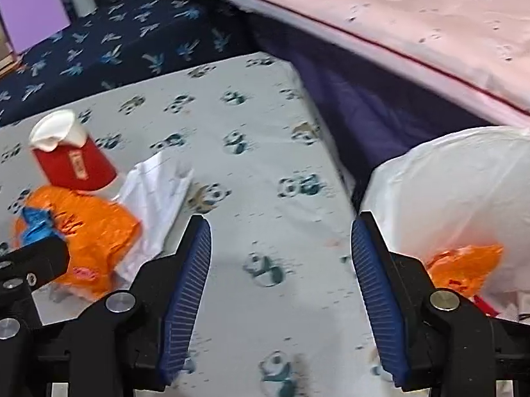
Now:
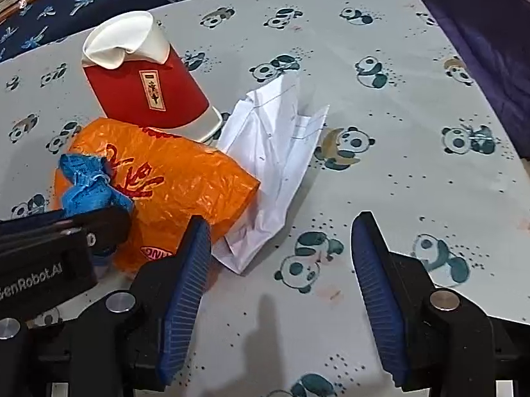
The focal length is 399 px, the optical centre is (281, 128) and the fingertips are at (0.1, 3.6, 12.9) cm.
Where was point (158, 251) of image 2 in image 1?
[84, 270]
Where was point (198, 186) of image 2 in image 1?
[103, 225]
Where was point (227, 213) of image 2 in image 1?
[120, 241]
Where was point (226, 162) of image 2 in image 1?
[120, 209]
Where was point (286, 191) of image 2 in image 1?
[164, 229]
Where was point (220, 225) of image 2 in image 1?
[118, 250]
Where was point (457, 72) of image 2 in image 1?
[302, 136]
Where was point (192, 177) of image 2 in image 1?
[100, 220]
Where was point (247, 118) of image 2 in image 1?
[135, 181]
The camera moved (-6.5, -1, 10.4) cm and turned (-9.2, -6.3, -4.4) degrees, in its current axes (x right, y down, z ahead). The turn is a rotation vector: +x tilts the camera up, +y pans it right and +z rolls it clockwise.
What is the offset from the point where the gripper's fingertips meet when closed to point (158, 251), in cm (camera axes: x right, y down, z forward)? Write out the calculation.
Match in image 1: (84, 270)
Lens distortion: too large to triangulate
Estimated depth ≈ 18.7 cm
Right of the camera ≈ -6.2 cm
Down from the camera ≈ 6.2 cm
From the fingertips = (right, down, depth) - fingertips = (-6.2, 6.2, 18.7) - (0.1, 3.6, 12.9) = (-6.3, 2.6, 5.8) cm
Between the fingers? no
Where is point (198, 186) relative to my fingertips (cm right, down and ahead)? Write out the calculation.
Match in image 1: (103, 225)
Lens distortion: too large to triangulate
Estimated depth ≈ 18.3 cm
Right of the camera = (x - centre x) * depth / focal length = (198 - 281) * 18.3 / 399 = -3.8 cm
Down from the camera = (y - centre y) * depth / focal length = (186 - 128) * 18.3 / 399 = 2.7 cm
From the fingertips = (right, down, depth) - fingertips = (-3.8, 2.7, 18.3) - (0.1, 3.6, 12.9) = (-3.9, -0.9, 5.4) cm
Between the fingers? no
